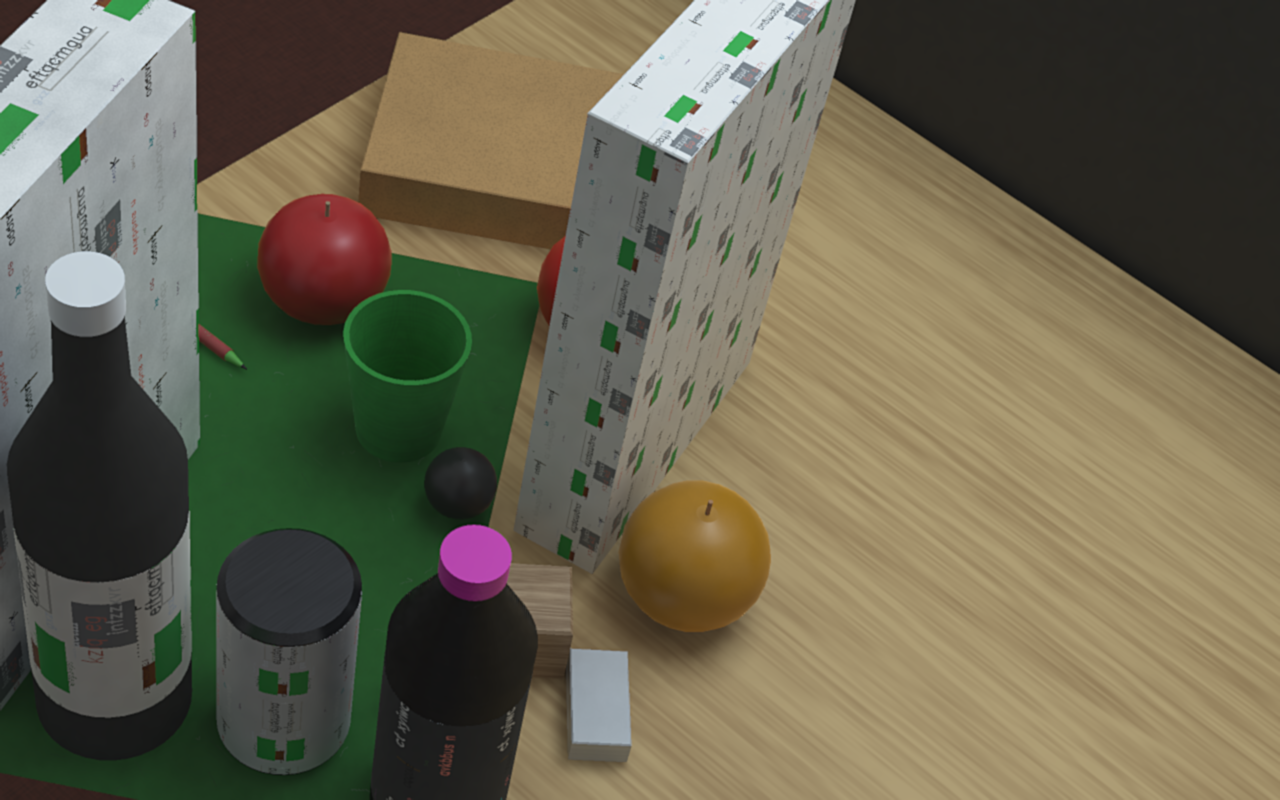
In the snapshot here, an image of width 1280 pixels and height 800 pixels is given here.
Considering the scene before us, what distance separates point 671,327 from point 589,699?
0.197 metres

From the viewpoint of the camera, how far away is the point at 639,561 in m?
1.067

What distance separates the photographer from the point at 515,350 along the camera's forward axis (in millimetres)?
1220

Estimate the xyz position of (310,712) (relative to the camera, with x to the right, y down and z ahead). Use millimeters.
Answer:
(-156, 148, 972)

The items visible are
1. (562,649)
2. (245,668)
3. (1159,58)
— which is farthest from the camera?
(1159,58)

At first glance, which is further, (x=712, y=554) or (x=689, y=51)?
(x=712, y=554)

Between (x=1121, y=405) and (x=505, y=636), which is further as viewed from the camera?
(x=1121, y=405)

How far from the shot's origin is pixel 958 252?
1335 mm

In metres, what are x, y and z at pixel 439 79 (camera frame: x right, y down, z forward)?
(-0.127, -0.204, 1.308)

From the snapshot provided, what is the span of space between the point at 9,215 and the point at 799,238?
61.5cm

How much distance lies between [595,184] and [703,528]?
21.7cm

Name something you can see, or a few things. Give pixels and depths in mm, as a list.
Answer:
- can (286, 649): 926 mm
- ball (460, 483): 1104 mm

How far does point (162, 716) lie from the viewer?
0.997 meters

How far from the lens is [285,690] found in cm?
95.2

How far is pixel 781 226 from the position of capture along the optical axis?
3.727ft

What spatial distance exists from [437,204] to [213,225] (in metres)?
0.136

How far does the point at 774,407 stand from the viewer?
1.223 m

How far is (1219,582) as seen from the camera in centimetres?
118.8
